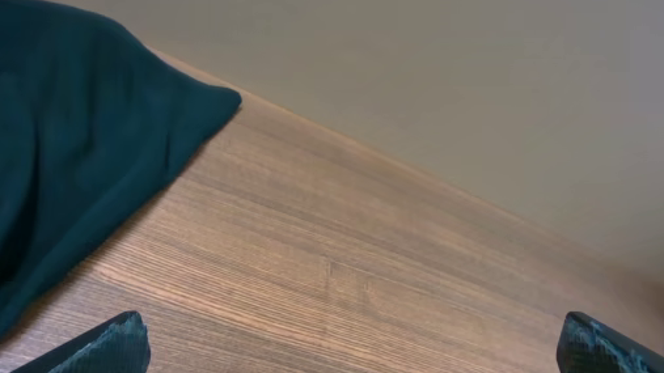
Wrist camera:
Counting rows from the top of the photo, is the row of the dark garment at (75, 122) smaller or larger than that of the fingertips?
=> Smaller
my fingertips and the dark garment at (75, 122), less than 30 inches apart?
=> Yes
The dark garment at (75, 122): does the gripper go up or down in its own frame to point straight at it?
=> Down
